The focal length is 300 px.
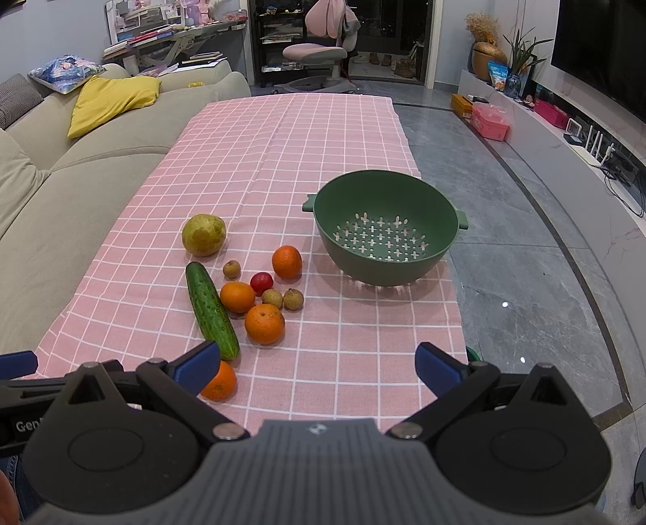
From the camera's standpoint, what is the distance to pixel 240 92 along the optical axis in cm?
143.1

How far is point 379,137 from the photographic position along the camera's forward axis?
0.736 meters

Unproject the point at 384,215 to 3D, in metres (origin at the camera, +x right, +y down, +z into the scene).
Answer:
(0.113, -0.095, 0.507)

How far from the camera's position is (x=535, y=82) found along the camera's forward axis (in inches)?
60.94

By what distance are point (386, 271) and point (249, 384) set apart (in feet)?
0.696

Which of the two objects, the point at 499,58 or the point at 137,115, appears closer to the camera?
the point at 137,115

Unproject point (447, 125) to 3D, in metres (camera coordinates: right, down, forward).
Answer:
(0.930, -1.041, 1.865)

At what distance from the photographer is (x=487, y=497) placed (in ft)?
0.113

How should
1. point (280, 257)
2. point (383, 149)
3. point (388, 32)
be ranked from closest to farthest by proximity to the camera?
point (280, 257), point (383, 149), point (388, 32)

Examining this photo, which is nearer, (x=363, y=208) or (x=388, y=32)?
(x=363, y=208)

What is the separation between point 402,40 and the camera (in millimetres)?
3135

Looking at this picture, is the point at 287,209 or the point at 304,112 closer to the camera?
the point at 287,209

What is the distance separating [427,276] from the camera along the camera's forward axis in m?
0.432

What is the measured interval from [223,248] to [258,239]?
59 mm

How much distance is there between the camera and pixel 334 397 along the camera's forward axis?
323mm

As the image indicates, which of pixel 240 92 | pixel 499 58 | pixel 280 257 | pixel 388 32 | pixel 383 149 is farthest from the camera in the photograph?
pixel 388 32

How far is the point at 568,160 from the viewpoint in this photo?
115.3cm

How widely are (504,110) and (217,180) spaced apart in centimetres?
216.5

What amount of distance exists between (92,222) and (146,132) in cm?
48.6

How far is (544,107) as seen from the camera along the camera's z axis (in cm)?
139.4

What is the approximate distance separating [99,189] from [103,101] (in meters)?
0.768

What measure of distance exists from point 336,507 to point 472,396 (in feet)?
0.161

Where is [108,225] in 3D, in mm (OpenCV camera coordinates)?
(-467, -100, 550)
